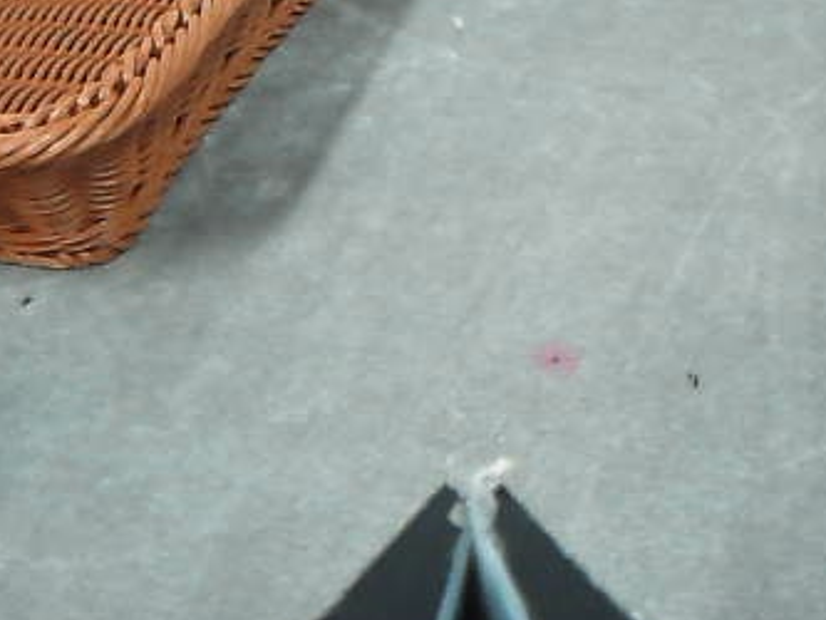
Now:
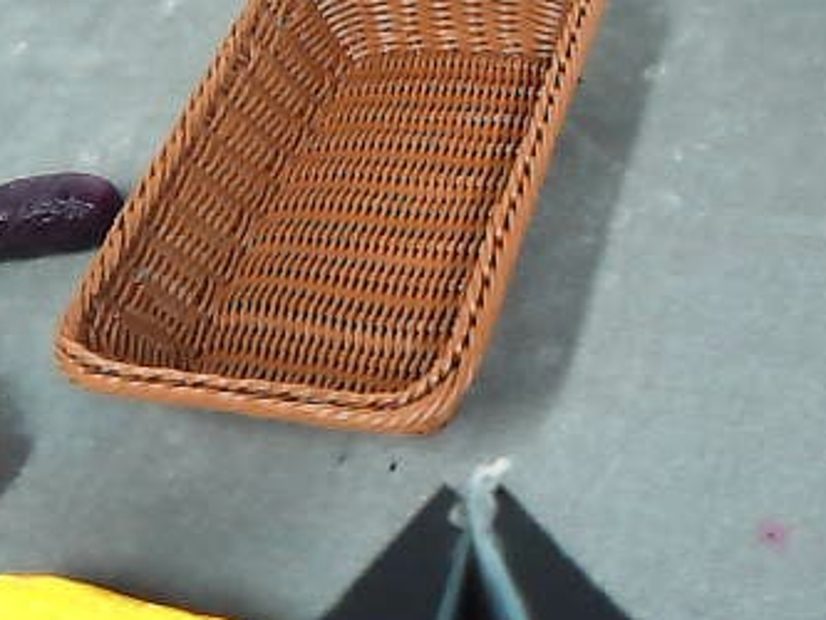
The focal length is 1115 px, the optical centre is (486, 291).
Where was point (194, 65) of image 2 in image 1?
out of view
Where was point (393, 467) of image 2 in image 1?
[26, 301]
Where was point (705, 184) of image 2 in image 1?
[489, 43]
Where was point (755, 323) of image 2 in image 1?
[542, 156]
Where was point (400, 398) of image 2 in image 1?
[26, 120]
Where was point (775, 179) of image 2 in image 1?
[571, 39]
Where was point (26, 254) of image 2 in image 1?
out of view
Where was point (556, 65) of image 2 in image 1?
out of view
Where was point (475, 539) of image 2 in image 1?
on the gripper
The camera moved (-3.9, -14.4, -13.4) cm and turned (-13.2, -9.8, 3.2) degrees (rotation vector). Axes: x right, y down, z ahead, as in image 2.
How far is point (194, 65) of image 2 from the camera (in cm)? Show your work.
In image 1: out of view, so can't triangulate
Depth ≈ 67.4 cm
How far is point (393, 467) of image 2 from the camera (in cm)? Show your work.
In image 1: (26, 301)
Lens distortion: small
Corrected for the turn = (26, 301) rotated by (13.2, 9.8, -3.2) degrees = (224, 66)
Disparity in y = 66 - 467 = -401 px
Pixels from centre = 66 - 291 = -225 px
Depth = (focal length × move down - pixels from centre × move ahead) / disparity = (1115 × (-14.4) - (-225) × (-13.4)) / (-401) = (-16056 - 3015) / (-401) = -19071 / (-401) = 47.6 cm
